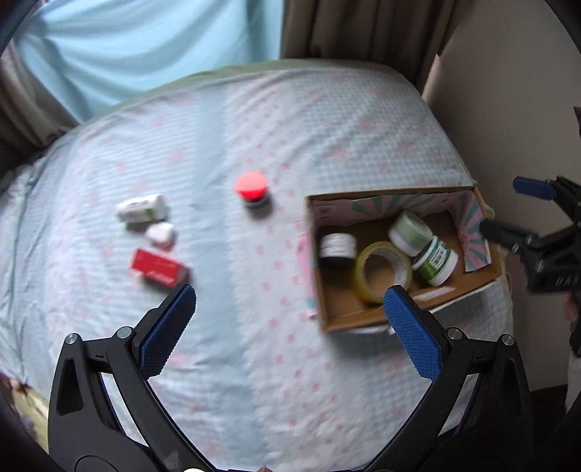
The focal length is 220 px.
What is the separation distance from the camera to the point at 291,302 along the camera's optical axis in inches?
13.39

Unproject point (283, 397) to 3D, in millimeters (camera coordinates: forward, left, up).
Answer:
(279, 9, -271)

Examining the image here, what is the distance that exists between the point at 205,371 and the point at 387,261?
36.3cm

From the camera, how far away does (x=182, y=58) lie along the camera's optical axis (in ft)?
1.915

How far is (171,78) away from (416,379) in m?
1.191

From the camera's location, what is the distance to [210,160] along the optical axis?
0.438 m

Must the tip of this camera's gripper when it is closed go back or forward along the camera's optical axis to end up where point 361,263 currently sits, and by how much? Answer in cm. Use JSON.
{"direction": "forward", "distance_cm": 18.8}

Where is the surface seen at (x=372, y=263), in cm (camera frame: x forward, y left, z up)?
(35.2, -14.1, -5.9)

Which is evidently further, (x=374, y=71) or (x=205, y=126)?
(x=374, y=71)

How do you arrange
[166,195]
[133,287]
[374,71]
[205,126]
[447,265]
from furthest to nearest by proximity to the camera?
[374,71], [205,126], [166,195], [133,287], [447,265]

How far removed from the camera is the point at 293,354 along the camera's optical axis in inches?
12.14

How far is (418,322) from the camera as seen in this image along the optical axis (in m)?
0.072

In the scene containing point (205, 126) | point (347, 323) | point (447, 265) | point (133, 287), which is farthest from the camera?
point (205, 126)

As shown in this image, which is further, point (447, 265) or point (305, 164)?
point (305, 164)

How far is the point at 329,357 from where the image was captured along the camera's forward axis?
305 mm

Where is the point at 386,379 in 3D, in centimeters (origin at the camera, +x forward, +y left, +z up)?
(28.3, -16.6, -25.8)

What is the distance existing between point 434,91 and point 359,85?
0.385 m

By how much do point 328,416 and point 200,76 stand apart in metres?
0.930

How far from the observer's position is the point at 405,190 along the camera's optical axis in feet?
0.987

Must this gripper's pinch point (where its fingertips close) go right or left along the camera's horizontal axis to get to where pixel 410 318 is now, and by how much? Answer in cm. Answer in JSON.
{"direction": "right", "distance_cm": 5.2}

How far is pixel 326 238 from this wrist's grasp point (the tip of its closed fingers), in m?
0.201

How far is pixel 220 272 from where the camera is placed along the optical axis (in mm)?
356

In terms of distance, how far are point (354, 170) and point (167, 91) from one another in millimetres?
621

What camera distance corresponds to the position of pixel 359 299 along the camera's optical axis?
1.091 feet

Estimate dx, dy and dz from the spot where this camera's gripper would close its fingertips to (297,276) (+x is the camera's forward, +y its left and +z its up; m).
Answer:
(0.226, -0.015, -0.044)

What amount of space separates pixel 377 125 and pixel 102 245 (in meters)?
0.714
